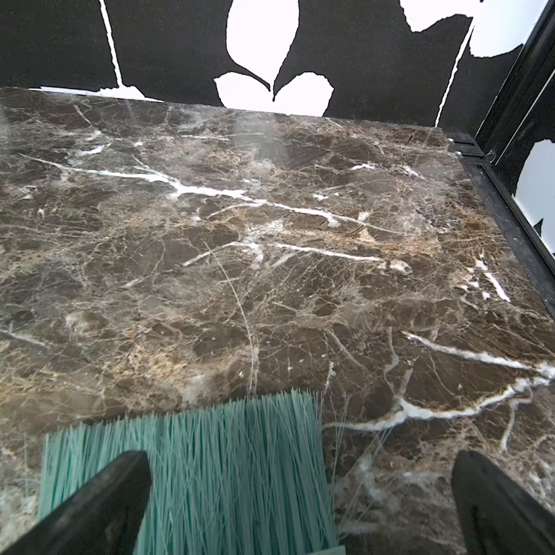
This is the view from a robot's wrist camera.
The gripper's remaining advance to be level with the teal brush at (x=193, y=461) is 35 mm.
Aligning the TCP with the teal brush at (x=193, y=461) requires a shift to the left.
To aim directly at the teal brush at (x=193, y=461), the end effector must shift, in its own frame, down.
